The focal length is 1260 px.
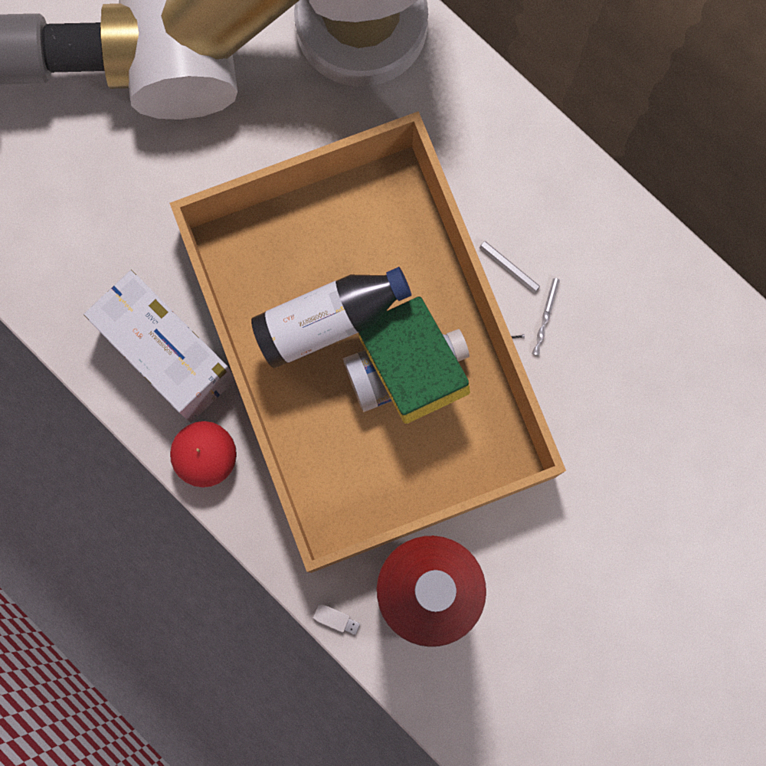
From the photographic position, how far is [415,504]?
1244mm

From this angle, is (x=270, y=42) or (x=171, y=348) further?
(x=270, y=42)

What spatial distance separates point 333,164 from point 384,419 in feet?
0.860

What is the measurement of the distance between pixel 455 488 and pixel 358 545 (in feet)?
0.434

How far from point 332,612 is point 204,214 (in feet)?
1.365

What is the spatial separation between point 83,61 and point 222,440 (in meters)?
0.397

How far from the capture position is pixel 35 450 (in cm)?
192.4

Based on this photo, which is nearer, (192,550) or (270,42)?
(270,42)

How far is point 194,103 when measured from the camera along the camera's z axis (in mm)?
1263

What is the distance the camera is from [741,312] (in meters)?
1.280

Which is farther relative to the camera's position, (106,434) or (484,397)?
(106,434)

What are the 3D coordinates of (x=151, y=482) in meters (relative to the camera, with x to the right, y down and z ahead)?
(-0.353, 0.151, 1.916)

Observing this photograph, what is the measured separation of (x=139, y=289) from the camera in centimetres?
120.4

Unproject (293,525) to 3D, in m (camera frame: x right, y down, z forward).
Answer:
(-0.083, 0.132, 1.169)

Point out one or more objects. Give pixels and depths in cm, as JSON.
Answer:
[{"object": "bottle", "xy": [326, 315], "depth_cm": 116.1}, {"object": "sponge", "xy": [414, 361], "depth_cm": 117.8}]

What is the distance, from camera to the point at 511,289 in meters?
1.283

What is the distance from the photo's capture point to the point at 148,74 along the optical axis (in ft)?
3.952

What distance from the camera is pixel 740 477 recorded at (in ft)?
4.109
